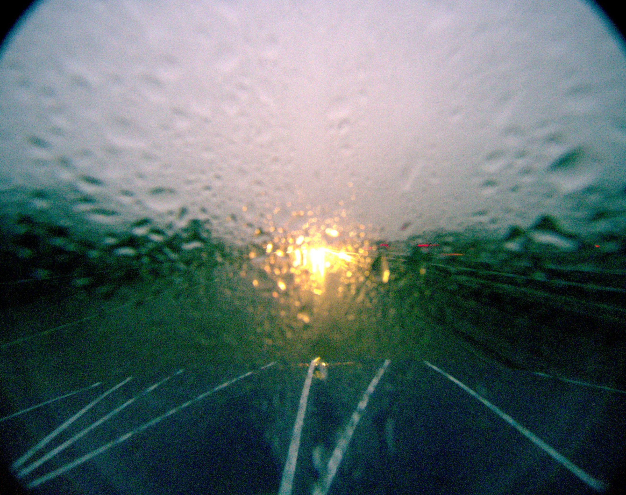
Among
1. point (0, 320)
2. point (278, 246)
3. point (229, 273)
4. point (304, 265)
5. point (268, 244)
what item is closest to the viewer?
point (304, 265)

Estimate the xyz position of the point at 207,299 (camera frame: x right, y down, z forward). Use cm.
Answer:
(-366, 168, 755)

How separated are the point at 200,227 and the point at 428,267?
2007 cm

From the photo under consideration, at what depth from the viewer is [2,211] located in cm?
1807

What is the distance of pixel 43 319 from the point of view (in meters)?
5.78

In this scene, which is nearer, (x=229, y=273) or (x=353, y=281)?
(x=353, y=281)

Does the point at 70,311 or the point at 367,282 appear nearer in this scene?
the point at 70,311

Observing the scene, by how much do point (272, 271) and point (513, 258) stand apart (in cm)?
2164

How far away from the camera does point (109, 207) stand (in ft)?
42.3

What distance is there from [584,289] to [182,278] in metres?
15.7

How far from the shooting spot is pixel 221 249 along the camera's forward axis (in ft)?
99.5

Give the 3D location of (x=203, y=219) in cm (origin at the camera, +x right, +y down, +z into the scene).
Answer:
(-1072, -295, 2127)

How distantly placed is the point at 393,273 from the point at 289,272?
7.75 meters

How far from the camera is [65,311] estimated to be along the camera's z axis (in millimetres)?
6565

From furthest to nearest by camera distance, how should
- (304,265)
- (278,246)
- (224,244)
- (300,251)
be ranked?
(278,246) → (300,251) → (224,244) → (304,265)

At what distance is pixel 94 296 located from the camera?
8676mm

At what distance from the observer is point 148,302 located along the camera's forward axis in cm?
729

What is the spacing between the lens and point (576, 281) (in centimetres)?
381

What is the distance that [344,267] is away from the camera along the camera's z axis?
1663cm

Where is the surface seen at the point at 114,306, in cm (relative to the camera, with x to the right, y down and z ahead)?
(-623, 175, 686)

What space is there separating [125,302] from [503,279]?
37.5 feet

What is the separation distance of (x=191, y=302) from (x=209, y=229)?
52.0 ft

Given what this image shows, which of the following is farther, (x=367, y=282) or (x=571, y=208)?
(x=571, y=208)
